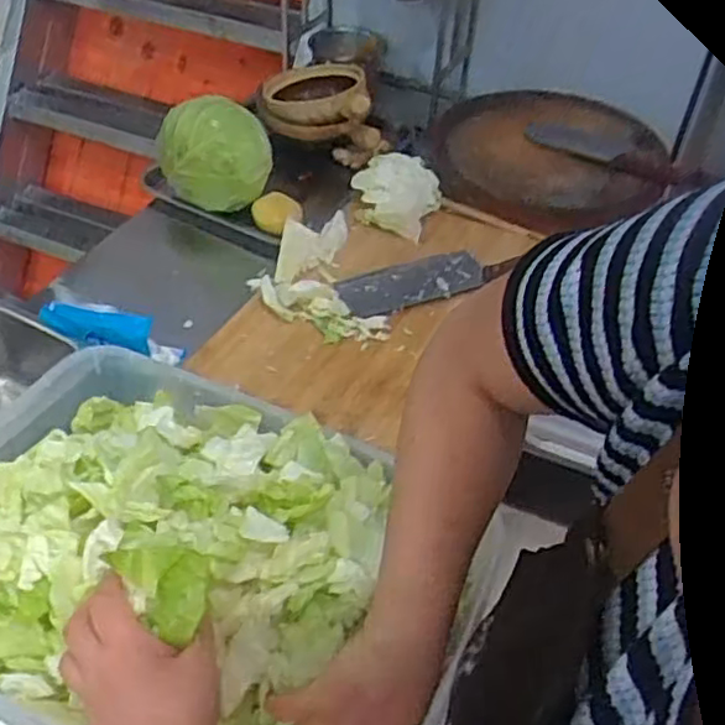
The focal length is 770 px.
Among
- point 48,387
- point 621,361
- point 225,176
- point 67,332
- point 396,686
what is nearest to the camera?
point 621,361

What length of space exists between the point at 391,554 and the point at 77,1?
1.64 meters

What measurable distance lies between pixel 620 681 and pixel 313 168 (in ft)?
3.37

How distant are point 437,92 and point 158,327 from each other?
2.319 ft

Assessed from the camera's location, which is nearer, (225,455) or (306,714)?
(306,714)

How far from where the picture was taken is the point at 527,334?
0.39 meters

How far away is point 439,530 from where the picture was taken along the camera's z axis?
47.8 cm

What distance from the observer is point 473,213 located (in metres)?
1.13

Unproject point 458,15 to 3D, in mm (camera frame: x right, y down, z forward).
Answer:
(159, -574, 1271)

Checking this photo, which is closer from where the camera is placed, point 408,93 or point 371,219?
point 371,219

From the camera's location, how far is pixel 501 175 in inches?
45.47

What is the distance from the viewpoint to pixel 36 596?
1.789 ft

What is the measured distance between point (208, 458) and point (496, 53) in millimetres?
1052

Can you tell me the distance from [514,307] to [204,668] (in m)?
0.29

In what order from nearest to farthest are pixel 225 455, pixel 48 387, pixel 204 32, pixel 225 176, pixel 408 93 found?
pixel 225 455, pixel 48 387, pixel 225 176, pixel 408 93, pixel 204 32

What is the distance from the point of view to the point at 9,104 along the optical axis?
170.7 cm

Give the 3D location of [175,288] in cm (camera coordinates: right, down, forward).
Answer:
(-25.6, -10.0, 104.9)

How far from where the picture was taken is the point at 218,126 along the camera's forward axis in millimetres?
1020

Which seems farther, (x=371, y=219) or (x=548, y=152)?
(x=548, y=152)

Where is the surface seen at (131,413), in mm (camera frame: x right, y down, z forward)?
(-208, 46, 692)

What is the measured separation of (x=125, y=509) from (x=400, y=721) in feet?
0.78

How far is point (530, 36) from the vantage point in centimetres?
139.6

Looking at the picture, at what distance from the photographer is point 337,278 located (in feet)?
3.34
